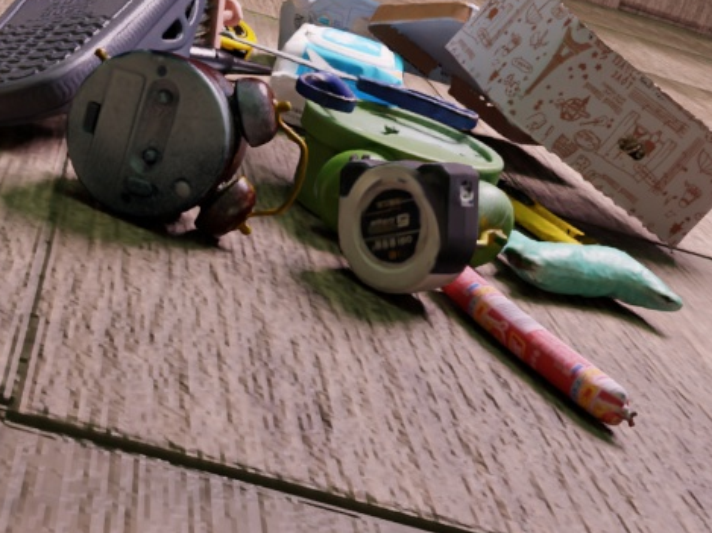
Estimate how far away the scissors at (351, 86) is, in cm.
83.6
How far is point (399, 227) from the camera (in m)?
0.661
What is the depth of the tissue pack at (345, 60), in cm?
100.0
